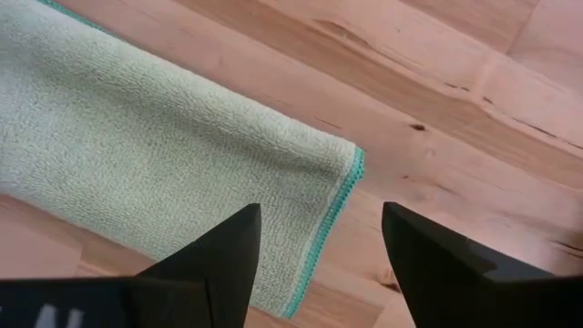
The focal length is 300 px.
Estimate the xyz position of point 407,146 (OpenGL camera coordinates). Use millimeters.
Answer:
(57, 10, -152)

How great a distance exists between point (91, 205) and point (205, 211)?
0.209 feet

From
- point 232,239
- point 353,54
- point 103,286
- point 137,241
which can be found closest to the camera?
point 103,286

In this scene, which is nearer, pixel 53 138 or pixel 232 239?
pixel 232 239

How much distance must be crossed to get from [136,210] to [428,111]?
6.45 inches

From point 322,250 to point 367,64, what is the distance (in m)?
0.10

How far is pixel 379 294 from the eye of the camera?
0.17m

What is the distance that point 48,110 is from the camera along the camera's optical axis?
15.1 centimetres

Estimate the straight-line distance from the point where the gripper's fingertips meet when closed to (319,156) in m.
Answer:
0.05

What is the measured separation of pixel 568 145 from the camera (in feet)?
0.49

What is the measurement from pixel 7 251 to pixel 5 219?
0.067ft

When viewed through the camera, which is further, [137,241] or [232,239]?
[137,241]

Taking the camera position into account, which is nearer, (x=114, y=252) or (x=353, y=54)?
(x=353, y=54)

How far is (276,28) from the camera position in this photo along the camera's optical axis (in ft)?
0.46

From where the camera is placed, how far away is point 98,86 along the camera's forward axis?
14.8 cm

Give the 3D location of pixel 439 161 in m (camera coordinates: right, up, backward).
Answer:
(0.074, 0.002, -0.153)

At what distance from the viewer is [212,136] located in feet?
0.50

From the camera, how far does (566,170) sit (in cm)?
15.3

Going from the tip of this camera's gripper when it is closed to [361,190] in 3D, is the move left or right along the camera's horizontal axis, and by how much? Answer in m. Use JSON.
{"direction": "right", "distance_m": 0.024}

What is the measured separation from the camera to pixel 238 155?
15.4 cm

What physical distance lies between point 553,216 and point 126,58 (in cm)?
23.8

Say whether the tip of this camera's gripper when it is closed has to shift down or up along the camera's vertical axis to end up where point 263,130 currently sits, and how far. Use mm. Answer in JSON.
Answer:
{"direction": "up", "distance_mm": 36}

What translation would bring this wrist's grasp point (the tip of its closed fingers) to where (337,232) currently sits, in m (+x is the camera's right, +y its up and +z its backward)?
(0.012, -0.018, -0.053)

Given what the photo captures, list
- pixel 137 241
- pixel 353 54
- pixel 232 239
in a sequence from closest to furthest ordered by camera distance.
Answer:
pixel 232 239
pixel 353 54
pixel 137 241

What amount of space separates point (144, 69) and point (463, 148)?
167 millimetres

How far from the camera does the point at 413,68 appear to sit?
14.4 cm

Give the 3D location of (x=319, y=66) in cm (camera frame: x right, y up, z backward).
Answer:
(1.1, 4.9, -14.5)
